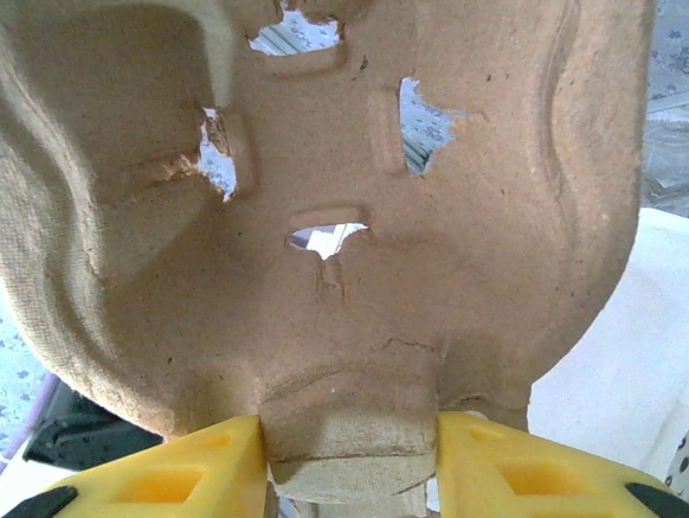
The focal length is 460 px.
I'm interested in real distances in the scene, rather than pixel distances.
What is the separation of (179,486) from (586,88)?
0.087 meters

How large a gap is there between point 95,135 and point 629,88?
0.275 feet

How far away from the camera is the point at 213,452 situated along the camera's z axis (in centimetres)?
7.4

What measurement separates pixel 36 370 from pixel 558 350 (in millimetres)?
632

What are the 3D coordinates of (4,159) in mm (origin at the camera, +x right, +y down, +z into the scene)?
(-50, -15, 67)

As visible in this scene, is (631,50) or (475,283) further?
(475,283)

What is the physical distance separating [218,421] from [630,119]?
8.9 cm

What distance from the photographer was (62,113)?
0.238 feet

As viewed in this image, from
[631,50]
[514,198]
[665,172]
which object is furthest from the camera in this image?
[665,172]

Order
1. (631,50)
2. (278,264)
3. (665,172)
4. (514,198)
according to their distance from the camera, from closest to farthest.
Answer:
(631,50) → (514,198) → (278,264) → (665,172)

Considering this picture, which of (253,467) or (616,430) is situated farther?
(616,430)

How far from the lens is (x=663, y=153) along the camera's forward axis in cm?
58.3

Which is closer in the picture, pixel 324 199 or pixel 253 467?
pixel 253 467

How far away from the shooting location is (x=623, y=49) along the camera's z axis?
6.3 centimetres

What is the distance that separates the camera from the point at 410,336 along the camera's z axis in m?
0.090

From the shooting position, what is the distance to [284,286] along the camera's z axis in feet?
0.336

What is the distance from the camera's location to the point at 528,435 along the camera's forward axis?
0.255 feet

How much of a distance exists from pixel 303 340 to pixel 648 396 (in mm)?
505

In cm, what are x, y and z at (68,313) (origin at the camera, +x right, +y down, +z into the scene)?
(-4.6, 0.9, 7.7)

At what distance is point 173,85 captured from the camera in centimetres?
9.2

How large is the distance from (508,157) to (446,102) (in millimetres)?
20

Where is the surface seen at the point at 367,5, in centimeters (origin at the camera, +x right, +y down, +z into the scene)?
(0.5, -5.0, 9.1)

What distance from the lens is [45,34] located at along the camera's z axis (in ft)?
0.229
